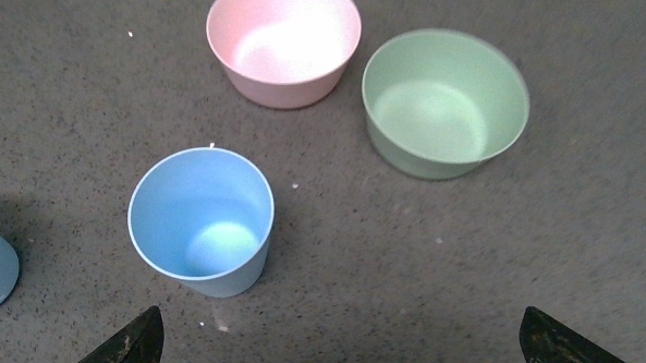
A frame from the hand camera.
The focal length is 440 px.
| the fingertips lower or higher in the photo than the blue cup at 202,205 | lower |
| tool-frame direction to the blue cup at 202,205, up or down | down |
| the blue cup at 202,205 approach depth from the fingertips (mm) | 172 |
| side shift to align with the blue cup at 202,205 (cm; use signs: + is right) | -7.1 |
